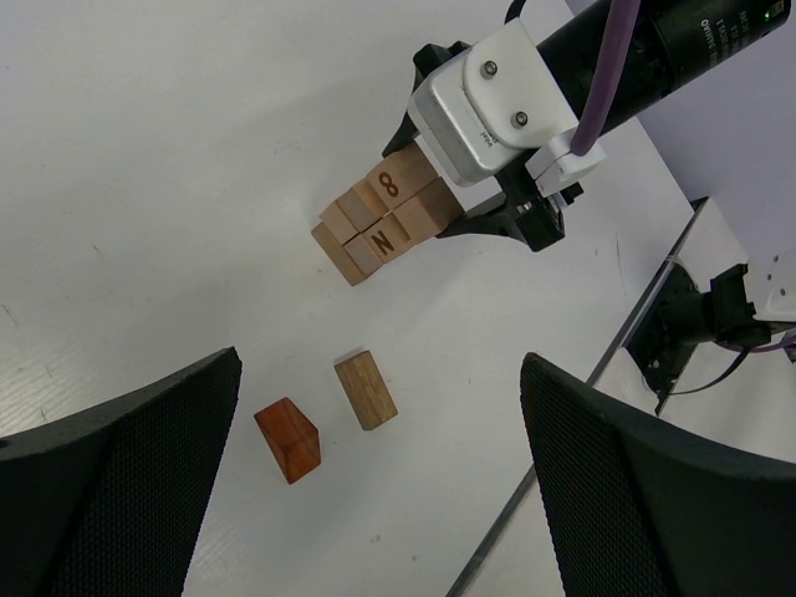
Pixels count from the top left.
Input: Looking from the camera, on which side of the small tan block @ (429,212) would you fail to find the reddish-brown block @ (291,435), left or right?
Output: Right
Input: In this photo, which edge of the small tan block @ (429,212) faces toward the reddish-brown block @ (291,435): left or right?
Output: Left
